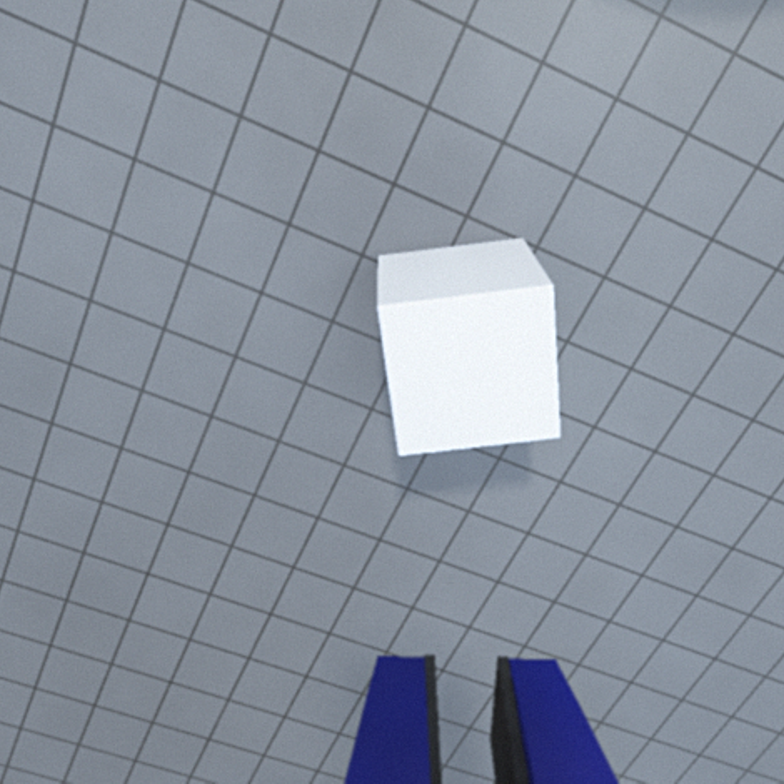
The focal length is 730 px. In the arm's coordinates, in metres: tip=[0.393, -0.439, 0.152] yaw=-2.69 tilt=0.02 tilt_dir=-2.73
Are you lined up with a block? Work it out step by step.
Block: pixel (469, 346)
Where the gripper would land: (428, 402)
Gap right in the image ≈ 0.009 m
Gap up in the image ≈ 0.017 m
Image right, in the arm's axes = (cos(yaw), sin(yaw)) = (cos(-2.69), sin(-2.69)) = (-0.900, -0.436)
Image up, in the arm's axes = (-sin(yaw), cos(yaw)) = (0.436, -0.900)
Move = gap right · image right + gap up · image up = 0.009 · (-0.900, -0.436) + 0.017 · (0.436, -0.900) = (-0.001, -0.019) m
New position = tip + move = (0.393, -0.439) + (-0.001, -0.019) = (0.392, -0.458) m
Distance to move = √((-0.001)² + (-0.019)²) = 0.019 m
Lined up (within 0.02 m)? 0.019 < 0.02, so yes
